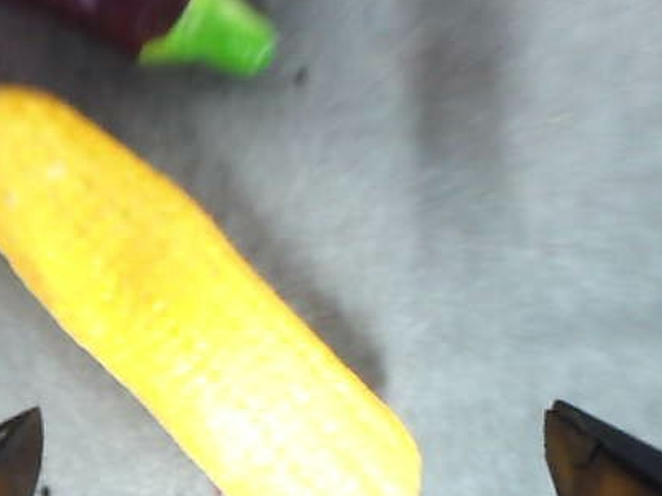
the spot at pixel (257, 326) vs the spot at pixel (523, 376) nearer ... The spot at pixel (257, 326).
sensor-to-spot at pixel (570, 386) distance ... 22.8 centimeters.
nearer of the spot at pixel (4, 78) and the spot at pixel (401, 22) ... The spot at pixel (4, 78).
